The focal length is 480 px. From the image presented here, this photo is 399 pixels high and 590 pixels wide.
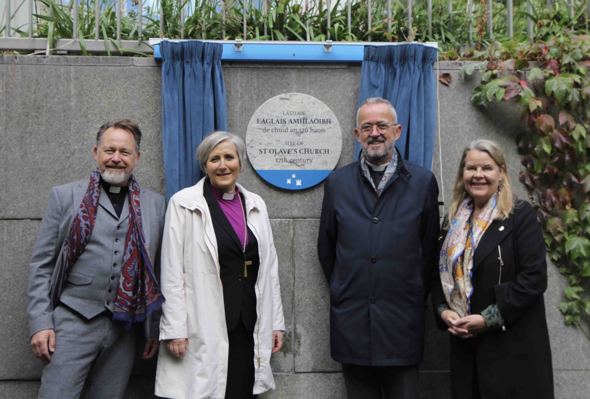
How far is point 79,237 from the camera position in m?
2.59

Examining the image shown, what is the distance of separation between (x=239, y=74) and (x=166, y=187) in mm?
986

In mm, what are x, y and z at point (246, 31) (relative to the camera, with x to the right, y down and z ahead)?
(-377, -1298, 3729)

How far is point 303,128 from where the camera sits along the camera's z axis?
3.57 metres

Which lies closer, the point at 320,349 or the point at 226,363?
the point at 226,363

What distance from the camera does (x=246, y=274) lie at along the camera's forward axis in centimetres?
284

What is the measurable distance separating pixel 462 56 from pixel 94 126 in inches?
112

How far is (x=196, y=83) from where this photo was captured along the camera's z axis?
3391mm

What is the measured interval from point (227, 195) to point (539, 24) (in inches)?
113

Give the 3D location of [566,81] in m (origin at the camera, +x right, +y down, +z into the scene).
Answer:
(1.93, -0.83, 3.42)

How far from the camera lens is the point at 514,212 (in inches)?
107

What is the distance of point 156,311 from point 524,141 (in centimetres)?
285

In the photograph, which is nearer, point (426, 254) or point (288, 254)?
point (426, 254)

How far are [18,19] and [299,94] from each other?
8.59ft

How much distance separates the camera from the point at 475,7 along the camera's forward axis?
12.9ft

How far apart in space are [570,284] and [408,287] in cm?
157

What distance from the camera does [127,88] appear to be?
3.51m

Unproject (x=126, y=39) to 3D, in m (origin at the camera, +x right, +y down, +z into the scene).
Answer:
(-1.33, -1.26, 3.80)

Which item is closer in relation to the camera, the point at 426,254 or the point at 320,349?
the point at 426,254

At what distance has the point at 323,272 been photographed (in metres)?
3.44

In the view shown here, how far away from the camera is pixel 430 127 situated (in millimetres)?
3455
